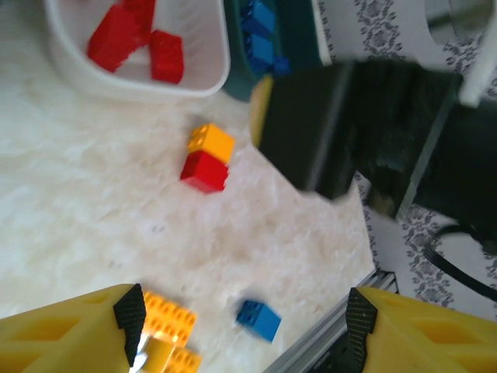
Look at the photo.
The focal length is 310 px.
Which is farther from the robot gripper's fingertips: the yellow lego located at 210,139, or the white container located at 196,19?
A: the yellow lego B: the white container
B
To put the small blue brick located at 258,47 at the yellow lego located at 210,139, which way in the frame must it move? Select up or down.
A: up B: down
B
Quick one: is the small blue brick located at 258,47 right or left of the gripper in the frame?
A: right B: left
A
